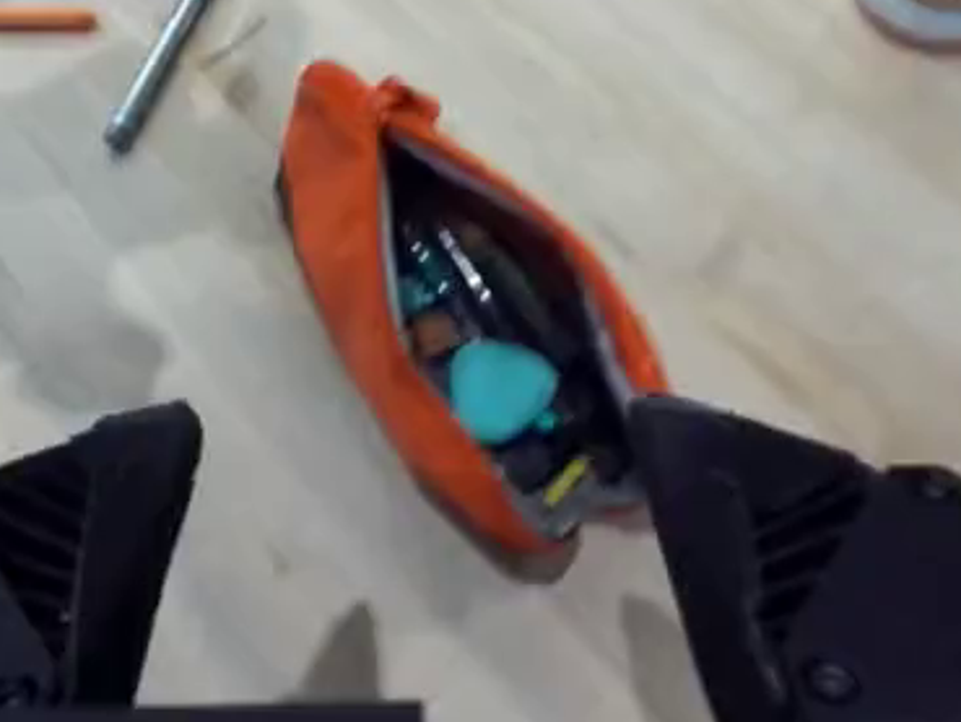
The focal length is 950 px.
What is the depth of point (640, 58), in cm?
48.1
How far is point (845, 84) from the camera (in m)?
0.470
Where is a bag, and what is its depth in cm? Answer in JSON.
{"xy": [486, 331], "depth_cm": 39.0}
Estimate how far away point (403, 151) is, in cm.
37.2
